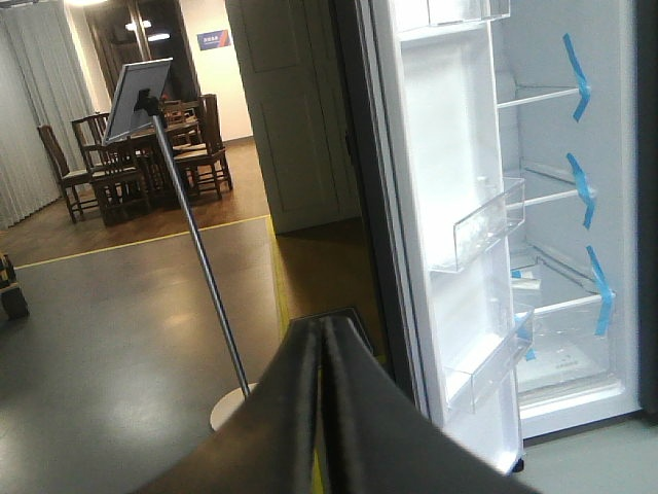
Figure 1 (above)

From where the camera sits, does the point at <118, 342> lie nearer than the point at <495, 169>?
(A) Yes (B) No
(B)

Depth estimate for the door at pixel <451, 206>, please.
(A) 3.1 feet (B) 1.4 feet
(A)

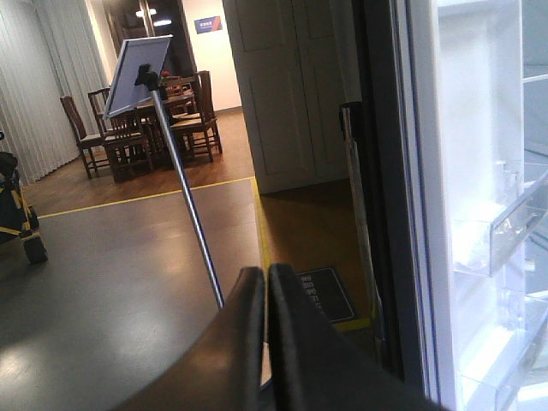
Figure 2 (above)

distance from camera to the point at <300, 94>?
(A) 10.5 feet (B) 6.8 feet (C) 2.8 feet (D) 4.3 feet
(A)

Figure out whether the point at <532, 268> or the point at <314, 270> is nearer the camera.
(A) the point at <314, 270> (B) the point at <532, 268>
(B)

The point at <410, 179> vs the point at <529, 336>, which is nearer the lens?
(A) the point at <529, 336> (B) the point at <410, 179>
(B)

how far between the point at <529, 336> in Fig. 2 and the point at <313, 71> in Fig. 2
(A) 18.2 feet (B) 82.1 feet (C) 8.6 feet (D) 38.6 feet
(C)

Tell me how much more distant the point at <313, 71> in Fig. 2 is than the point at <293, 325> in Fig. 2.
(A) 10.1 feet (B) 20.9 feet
(A)

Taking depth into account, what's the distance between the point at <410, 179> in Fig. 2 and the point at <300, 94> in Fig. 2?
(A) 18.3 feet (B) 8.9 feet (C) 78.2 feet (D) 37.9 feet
(B)

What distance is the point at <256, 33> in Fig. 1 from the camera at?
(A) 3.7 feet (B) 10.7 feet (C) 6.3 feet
(B)

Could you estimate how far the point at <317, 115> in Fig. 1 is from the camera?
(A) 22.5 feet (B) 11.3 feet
(B)

